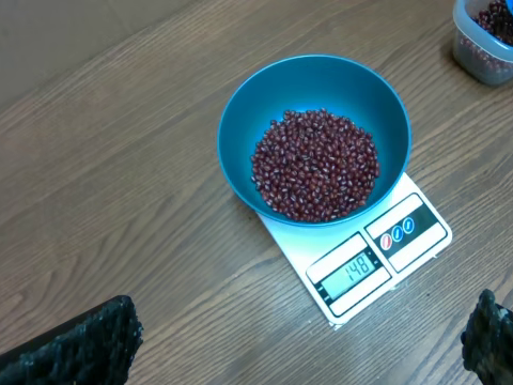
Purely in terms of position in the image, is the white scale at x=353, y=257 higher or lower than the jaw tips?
The white scale at x=353, y=257 is higher in the image.

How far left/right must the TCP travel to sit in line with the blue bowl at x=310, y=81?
Probably 0.1 inches to the right.

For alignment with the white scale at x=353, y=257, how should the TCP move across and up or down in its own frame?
Move 1.8 inches to the right and 5.3 inches down.

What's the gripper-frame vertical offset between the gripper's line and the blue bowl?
Nudge it 0.8 inches up.

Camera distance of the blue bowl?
Around 13.8 inches.

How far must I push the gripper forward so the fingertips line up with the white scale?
8.3 inches from the fingertips.

